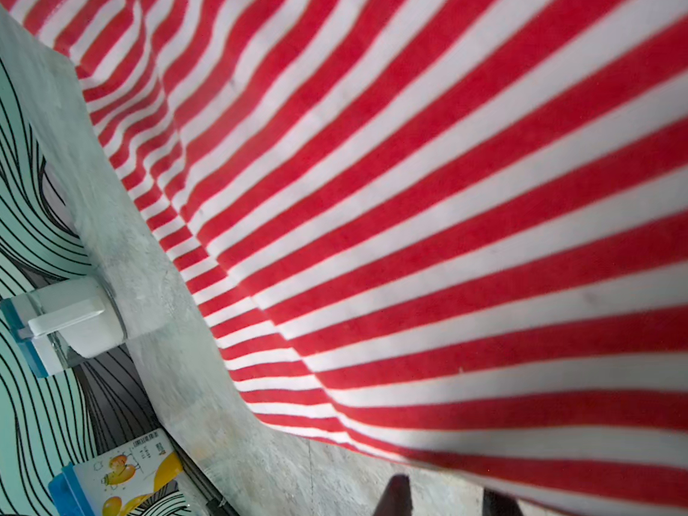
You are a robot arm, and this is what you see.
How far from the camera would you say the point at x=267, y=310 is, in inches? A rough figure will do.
5 inches
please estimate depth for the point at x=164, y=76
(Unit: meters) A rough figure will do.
0.13 meters
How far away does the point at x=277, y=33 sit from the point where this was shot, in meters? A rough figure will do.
0.08 meters
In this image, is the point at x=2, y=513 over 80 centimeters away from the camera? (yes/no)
no
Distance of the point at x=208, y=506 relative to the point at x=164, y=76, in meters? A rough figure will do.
0.48 meters
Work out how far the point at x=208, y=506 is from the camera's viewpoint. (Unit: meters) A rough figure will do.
0.49 meters
